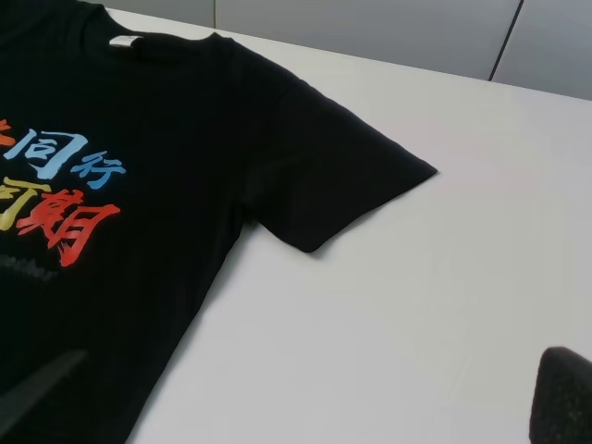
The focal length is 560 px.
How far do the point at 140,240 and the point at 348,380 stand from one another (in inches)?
7.55

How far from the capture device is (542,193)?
1.741ft

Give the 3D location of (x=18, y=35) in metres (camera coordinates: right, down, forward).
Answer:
(-0.301, -0.202, 0.612)

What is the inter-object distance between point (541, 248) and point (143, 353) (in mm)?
336

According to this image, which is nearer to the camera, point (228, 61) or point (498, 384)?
point (498, 384)

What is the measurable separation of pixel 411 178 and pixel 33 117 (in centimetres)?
35.3

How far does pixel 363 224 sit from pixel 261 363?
154 mm

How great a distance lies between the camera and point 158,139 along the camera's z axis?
518 millimetres

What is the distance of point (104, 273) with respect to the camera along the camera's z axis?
41.7cm

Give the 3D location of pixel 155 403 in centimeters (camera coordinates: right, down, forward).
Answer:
(-9.1, 11.5, 36.2)

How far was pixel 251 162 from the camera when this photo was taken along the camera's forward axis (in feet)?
1.687

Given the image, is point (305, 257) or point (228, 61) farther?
point (228, 61)

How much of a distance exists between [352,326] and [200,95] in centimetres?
28.7

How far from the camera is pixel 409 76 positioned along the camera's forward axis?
0.639 metres

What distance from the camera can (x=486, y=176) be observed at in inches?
21.15

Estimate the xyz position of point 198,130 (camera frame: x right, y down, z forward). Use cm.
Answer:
(-9.4, -8.7, 53.1)

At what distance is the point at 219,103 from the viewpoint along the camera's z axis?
1.842 feet

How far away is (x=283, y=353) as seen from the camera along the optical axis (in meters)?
0.394

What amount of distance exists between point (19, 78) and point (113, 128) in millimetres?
131

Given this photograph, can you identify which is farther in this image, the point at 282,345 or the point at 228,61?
the point at 228,61

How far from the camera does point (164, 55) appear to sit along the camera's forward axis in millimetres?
610
